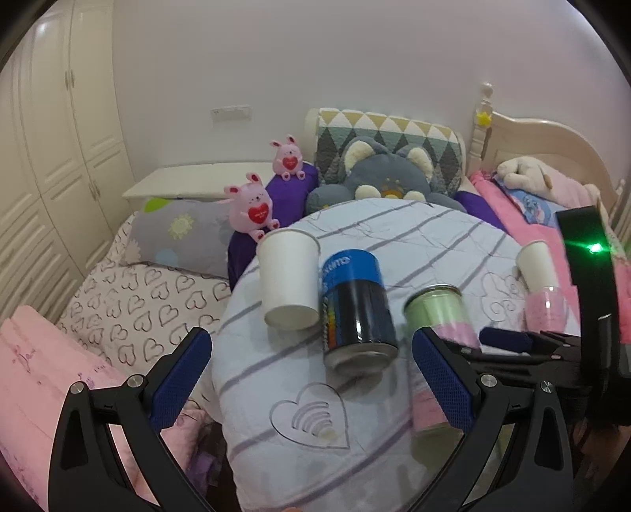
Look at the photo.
The white paper cup seen at (290, 282) sits 0.220 m from the camera.
The blue-and-black cup seen at (355, 307) is at a depth of 0.196 m.
As far as I can tell, the striped pale-blue cloth seen at (394, 236) is 0.365 m from the camera.
Of the two, pixel (188, 164) and pixel (307, 113), the farther is pixel (188, 164).
The z-distance from the camera to the heart-print sheet seen at (150, 299) is 0.781 m.
In camera coordinates, the grey plush seen at (387, 173) has a depth of 0.837 m.
Measured from the camera, pixel (328, 75) is 0.893 m away.
The estimated depth of pixel (450, 177) from the camera is 0.898 m.
